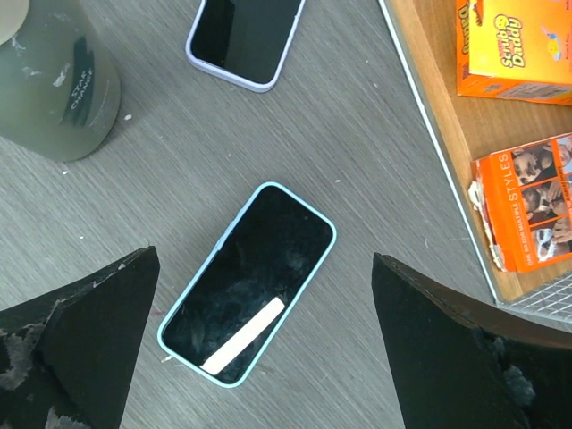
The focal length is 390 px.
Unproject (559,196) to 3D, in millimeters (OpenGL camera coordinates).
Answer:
(227, 15, -327)

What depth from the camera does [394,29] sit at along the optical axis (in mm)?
337

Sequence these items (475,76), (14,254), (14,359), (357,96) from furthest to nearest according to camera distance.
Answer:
(357,96)
(475,76)
(14,254)
(14,359)

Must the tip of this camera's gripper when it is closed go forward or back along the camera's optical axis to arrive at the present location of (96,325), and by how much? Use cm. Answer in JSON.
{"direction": "back", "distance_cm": 5.2}

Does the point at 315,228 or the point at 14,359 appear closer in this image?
the point at 14,359

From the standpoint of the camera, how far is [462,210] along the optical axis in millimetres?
347

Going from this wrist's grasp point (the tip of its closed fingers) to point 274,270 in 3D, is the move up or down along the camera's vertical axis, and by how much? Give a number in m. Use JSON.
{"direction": "down", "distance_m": 0.026}

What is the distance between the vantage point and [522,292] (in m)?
0.343

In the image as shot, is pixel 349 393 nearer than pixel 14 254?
No

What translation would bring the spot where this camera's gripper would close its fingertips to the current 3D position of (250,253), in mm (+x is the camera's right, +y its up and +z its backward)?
(-18, -12, -146)

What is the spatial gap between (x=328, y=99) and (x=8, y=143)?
0.248 m

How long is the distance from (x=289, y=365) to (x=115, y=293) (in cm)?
22.8

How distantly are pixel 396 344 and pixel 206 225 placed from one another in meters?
0.205

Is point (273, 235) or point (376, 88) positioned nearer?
point (273, 235)

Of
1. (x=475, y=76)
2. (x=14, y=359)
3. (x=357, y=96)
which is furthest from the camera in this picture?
(x=357, y=96)

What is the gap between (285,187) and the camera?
0.315 meters

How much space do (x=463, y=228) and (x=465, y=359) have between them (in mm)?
294

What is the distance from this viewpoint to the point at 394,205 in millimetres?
335

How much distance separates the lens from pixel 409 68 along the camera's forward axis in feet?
1.110

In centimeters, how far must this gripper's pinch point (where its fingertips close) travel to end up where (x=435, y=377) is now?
7.5

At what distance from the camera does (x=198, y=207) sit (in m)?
0.299

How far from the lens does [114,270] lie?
0.375 ft

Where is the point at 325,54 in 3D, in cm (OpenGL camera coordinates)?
(3.3, 13.6, -32.8)

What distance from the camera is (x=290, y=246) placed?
30.2 centimetres

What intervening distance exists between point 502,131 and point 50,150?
360 mm

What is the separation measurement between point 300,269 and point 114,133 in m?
0.177

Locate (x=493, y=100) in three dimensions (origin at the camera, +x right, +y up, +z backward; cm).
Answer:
(18.3, 10.1, -34.6)
